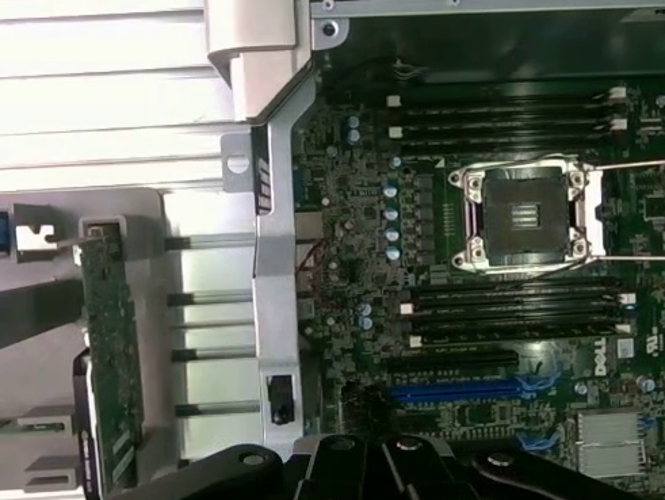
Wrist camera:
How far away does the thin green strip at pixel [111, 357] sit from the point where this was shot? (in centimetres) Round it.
about 32 cm
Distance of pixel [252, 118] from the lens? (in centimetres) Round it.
about 21 cm
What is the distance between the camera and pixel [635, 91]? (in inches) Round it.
about 14 in
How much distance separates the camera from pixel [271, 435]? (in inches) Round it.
about 8 in
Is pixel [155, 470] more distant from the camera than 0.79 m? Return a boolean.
false
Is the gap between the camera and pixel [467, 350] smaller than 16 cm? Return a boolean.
false
